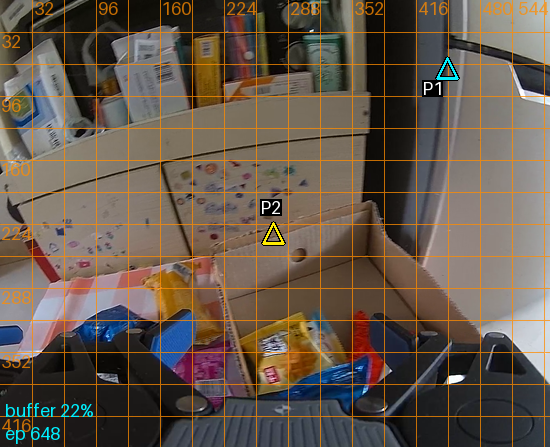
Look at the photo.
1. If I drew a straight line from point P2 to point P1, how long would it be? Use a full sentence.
The 3D distance between point P2 and point P1 comes to 27.4 cm.
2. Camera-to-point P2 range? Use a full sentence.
From the look of it, point P2 is 32.0 cm from the camera.
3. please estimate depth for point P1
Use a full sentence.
Point P1 appears at a camera distance of 26.9 cm.
